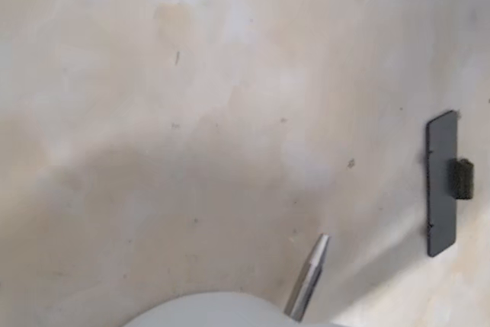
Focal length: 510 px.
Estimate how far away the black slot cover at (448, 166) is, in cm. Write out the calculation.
Actual size ≈ 5.3 cm
Opposite edges: (447, 110), (450, 246)
Size in the image = √((450 − 447)² + (246 − 110)²) = 136 px
Distance = focal length × actual size / size in the image = 510 × 5.3 / 136 = 19.9 cm
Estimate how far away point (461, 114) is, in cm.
19.5
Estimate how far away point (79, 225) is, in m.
0.124
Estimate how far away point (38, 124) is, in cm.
11.3
